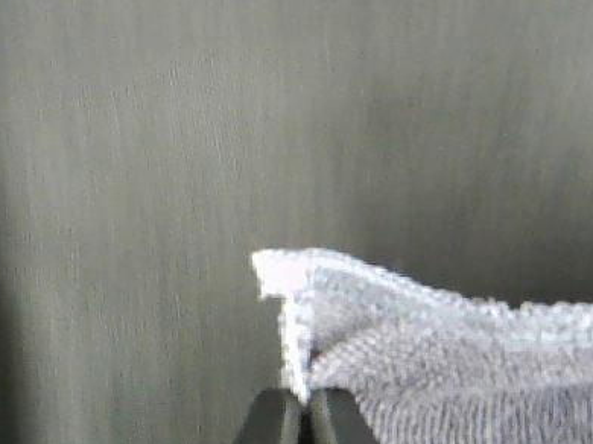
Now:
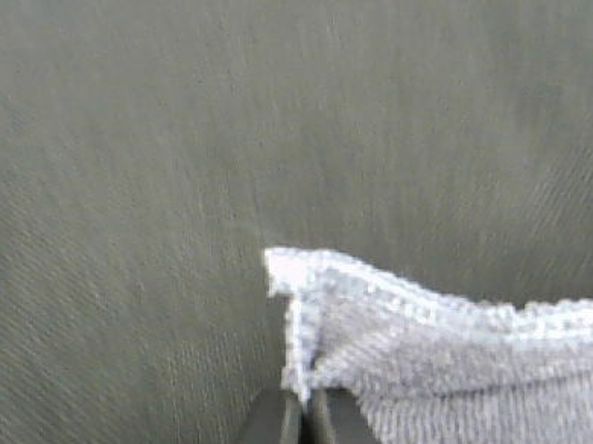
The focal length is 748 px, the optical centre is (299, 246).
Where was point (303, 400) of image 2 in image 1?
on the gripper
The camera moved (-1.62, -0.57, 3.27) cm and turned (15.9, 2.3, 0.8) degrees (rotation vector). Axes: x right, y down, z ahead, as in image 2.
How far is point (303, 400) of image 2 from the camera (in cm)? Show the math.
In image 1: it moves with the camera, so can't triangulate
Depth by eye ≈ 11.2 cm
